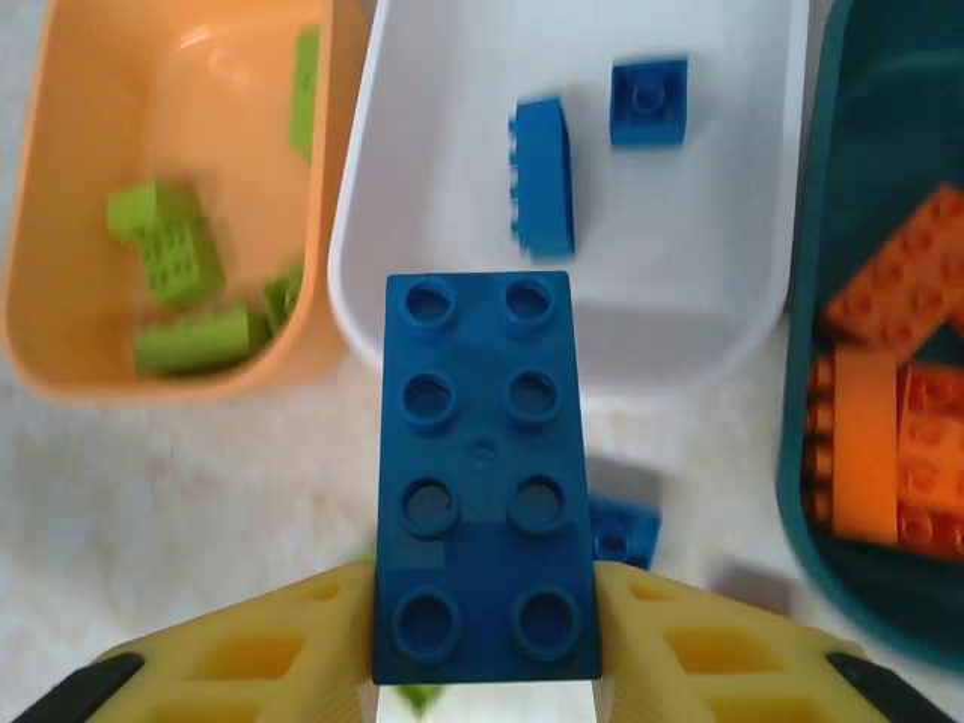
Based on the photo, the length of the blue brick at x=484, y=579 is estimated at 6.0 cm.
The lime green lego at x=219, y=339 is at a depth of 27.2 cm.
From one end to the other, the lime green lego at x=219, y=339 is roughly 6.7 cm.
